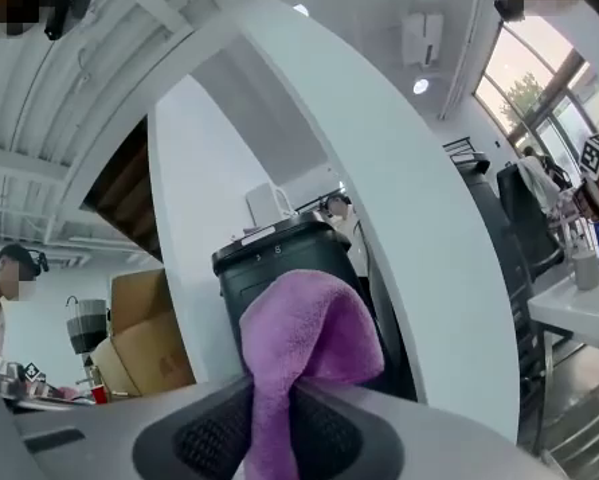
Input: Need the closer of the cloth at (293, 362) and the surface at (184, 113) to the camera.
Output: cloth at (293, 362)
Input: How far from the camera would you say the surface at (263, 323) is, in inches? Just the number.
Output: 3.9
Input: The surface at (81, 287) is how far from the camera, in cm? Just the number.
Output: 189.5
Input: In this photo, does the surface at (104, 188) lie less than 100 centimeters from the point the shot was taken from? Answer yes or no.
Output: No.
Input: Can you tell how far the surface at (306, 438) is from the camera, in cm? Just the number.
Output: 7.0
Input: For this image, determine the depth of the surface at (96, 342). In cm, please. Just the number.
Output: 101.1
